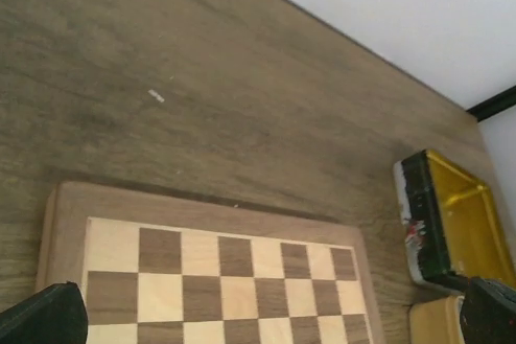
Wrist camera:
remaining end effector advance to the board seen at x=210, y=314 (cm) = 13.4
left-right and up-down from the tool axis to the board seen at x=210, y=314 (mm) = left: 42 / down: 141
